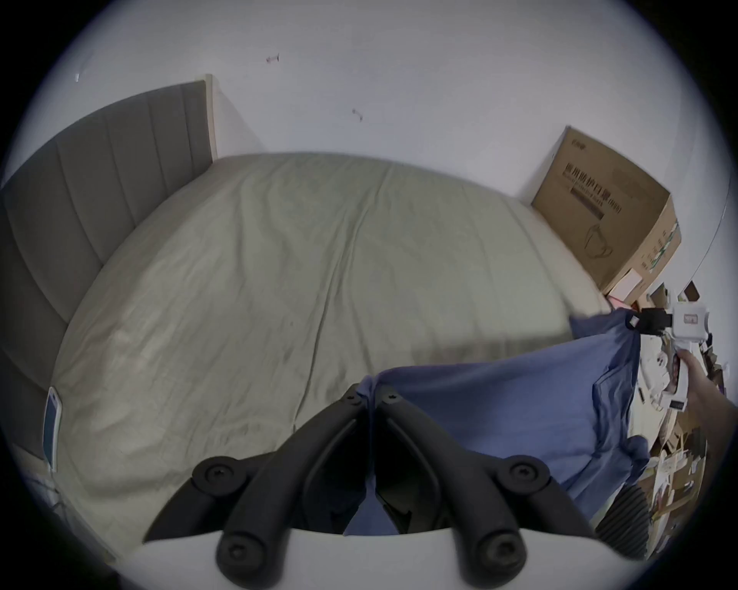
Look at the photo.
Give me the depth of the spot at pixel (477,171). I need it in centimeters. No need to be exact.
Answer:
about 78 centimeters
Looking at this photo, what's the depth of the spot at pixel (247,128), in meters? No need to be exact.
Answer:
about 0.60 meters
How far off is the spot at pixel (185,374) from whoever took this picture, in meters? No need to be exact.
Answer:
about 0.18 meters
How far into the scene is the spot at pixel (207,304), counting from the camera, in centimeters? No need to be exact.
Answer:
about 25 centimeters
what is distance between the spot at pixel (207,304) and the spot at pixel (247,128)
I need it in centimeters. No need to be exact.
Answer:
about 80 centimeters
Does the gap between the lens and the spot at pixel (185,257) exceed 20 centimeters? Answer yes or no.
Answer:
yes
